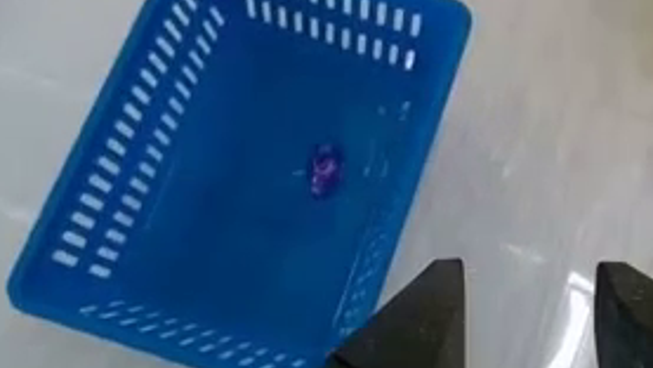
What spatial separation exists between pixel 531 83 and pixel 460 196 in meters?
0.062

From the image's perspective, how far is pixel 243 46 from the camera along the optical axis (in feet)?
1.111

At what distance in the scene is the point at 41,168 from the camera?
33.7 cm

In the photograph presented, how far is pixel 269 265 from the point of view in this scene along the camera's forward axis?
1.040 ft

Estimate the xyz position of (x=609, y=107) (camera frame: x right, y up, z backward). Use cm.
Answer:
(12.6, 3.4, -32.5)

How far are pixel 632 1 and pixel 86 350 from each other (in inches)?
10.95

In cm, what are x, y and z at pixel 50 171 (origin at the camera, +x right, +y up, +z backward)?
(-11.0, 0.6, -33.6)

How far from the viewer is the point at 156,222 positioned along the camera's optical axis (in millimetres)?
322

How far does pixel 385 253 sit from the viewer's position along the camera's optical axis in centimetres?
26.2

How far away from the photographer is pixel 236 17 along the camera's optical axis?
1.101 feet

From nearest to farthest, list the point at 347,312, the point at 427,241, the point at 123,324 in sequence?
the point at 123,324
the point at 347,312
the point at 427,241

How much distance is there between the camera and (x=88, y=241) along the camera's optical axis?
29.5 centimetres

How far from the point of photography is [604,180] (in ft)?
1.043

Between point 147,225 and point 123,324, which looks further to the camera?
point 147,225

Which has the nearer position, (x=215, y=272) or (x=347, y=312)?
(x=347, y=312)

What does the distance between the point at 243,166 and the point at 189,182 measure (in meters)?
0.022

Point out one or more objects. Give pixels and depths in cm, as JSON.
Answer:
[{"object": "purple trinket", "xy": [321, 171], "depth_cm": 32.4}]

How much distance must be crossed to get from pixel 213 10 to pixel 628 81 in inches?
7.20
